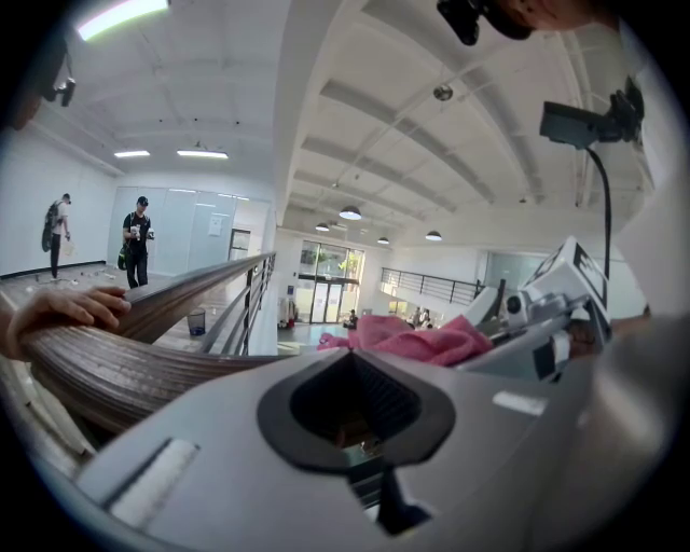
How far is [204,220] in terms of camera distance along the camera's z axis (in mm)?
3255

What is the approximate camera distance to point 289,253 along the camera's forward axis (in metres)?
7.115

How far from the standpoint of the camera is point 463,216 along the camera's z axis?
5015mm

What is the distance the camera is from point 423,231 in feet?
21.609

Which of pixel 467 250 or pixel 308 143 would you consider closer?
pixel 308 143

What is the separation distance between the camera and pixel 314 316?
311.11 inches

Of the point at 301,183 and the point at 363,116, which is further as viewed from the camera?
the point at 301,183

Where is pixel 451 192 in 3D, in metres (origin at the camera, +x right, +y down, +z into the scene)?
(3.334, -2.384, 4.346)

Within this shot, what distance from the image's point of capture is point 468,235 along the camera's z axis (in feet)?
15.798

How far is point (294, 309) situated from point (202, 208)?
546.8 centimetres

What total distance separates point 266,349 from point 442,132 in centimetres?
434.0

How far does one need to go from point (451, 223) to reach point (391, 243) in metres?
3.078

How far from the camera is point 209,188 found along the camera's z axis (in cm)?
325.7

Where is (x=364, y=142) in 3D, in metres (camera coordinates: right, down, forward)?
(0.414, -2.751, 3.042)

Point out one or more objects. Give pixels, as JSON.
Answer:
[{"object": "cloth", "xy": [415, 339]}, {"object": "handrail", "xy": [109, 362]}]

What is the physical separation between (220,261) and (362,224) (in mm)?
5823

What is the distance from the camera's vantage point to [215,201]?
3.335m

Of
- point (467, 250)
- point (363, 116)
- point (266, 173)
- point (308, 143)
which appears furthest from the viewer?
point (467, 250)
